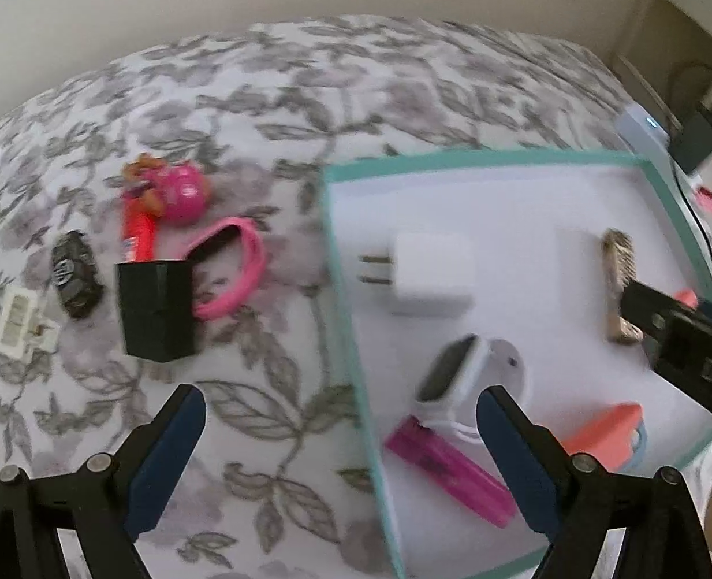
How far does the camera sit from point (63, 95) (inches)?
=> 12.1 in
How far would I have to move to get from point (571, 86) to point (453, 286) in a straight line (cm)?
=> 33.0 cm
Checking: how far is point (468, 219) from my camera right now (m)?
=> 0.213 m
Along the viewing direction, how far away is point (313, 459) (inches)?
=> 6.3 in
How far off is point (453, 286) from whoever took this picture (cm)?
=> 16.7 cm
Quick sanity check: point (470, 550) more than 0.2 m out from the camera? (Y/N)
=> N
